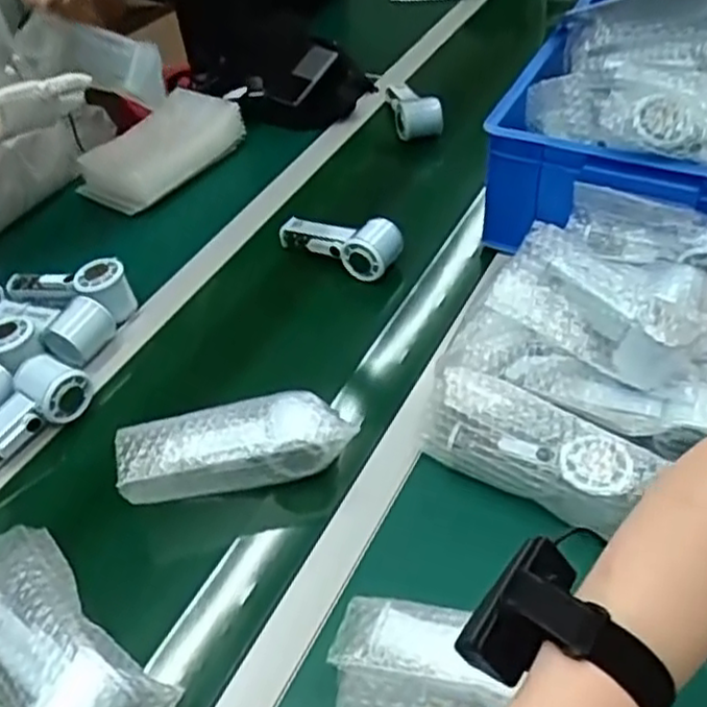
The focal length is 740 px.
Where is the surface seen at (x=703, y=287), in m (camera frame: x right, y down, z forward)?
(0.330, -0.063, 0.709)

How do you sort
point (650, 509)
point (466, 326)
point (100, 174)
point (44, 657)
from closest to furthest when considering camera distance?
point (650, 509)
point (44, 657)
point (466, 326)
point (100, 174)

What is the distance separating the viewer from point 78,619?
1.838ft

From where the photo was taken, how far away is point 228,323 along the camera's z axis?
1043 mm

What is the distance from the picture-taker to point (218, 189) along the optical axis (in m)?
1.159

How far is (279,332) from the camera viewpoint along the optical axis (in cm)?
102.2

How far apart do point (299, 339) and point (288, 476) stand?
1.158 ft

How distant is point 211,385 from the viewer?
1.094 meters

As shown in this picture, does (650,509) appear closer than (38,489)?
Yes

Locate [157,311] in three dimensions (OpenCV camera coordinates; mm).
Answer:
(-239, -52, 902)

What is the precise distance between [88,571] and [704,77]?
0.798 metres

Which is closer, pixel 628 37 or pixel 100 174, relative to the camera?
pixel 628 37

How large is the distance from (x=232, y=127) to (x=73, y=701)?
2.698 ft

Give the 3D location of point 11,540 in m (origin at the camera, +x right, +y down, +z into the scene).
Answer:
(-0.284, 0.155, 0.615)

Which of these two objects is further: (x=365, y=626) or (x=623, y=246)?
(x=623, y=246)

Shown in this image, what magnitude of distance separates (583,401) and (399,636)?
277 millimetres

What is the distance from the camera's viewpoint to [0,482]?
2.365 feet

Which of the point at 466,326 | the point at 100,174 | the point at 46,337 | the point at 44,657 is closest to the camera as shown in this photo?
the point at 44,657

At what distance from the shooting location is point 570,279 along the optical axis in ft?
2.328

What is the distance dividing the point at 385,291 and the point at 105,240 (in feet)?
1.459

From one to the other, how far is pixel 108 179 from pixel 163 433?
0.488 m

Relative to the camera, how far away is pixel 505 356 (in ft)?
2.287

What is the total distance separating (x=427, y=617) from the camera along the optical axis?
55.0 cm
